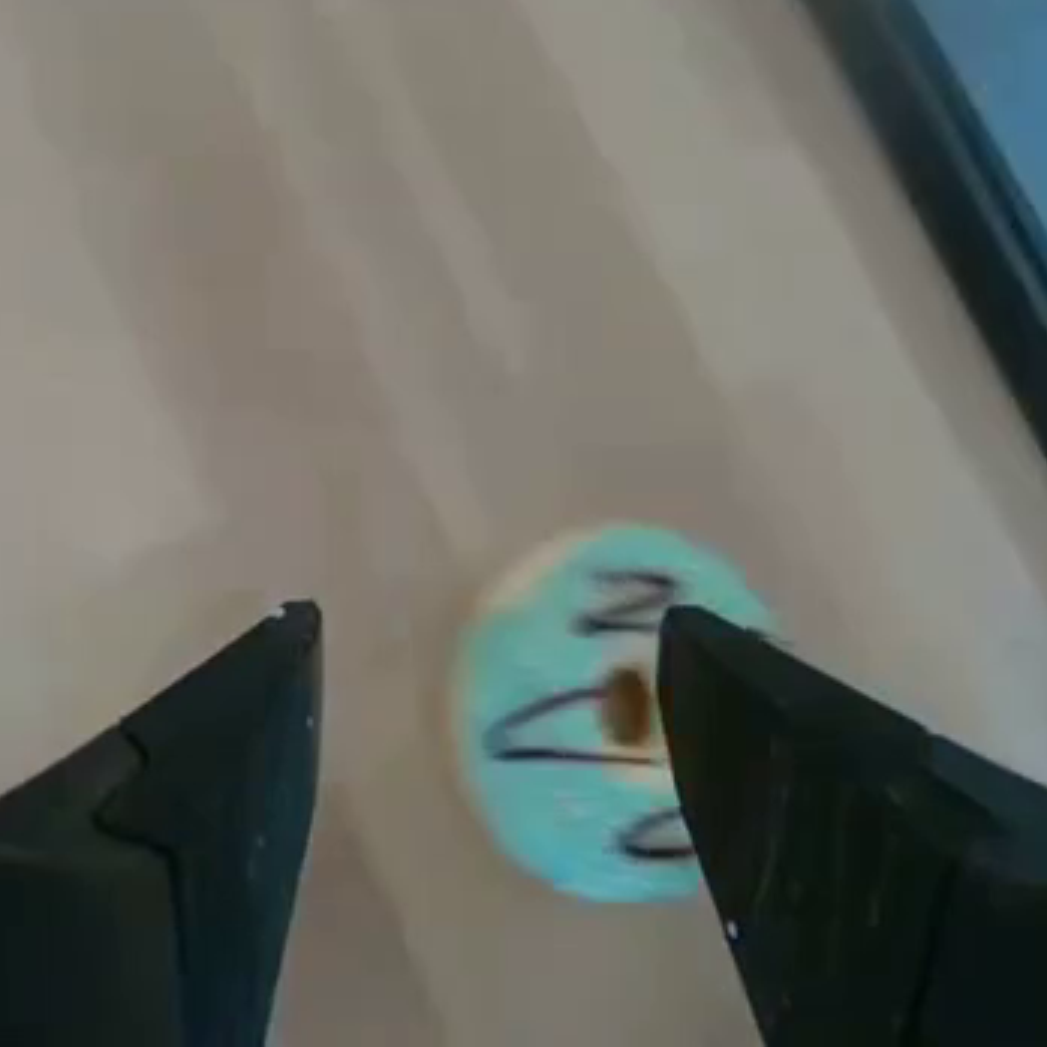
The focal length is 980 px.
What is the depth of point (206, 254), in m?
0.24
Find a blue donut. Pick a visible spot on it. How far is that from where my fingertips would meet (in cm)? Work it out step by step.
Where the fingertips would meet: pixel (501, 669), depth ≈ 10.9 cm
Blue donut: pixel (567, 762), depth ≈ 20.7 cm
Ahead = object depth - fingertip depth = 20.7 - 10.9 = 9.8 cm
Right of the fingertips ≈ 2.3 cm
Down from the fingertips ≈ 3.7 cm
Distance = √(ahead² + right² + down²) = √(9.8² + 2.3² + 3.7²) = 10.7 cm
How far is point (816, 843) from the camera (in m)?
0.08
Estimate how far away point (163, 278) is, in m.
0.24
